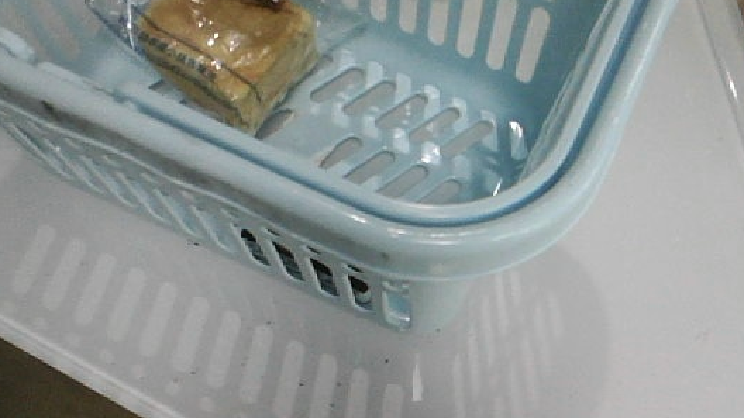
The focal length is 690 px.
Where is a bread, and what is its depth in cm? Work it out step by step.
Location: (233, 51)
Edge pixels: (183, 91), (258, 3)
Span in pixels = √((258 − 183)² + (91 − 3)²) = 116 px
True span ≈ 6.4 cm
Distance from the camera = focal length × true span / span in pixels = 690 × 6.4 / 116 = 38.1 cm
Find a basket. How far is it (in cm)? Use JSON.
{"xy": [448, 140], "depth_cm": 42.1}
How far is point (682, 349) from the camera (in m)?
0.388
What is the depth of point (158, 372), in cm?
36.4
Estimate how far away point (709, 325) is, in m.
0.395
